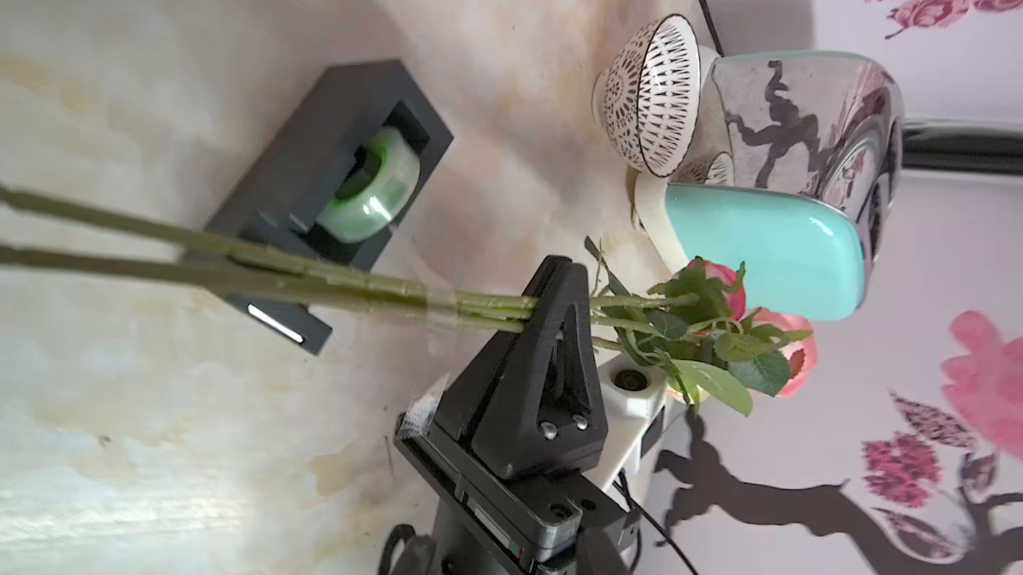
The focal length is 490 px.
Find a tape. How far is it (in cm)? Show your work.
Position in the image: (369, 200)
Endpoints: (341, 242), (406, 144)
Span in the image = √((406 − 341)² + (242 − 144)²) = 118 px
Physical span ≈ 4.7 cm
Depth = focal length × physical span ÷ span in the image = 490 × 4.7 ÷ 118 = 19.5 cm
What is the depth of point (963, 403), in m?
0.582
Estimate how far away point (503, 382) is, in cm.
18.8
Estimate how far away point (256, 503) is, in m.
0.255
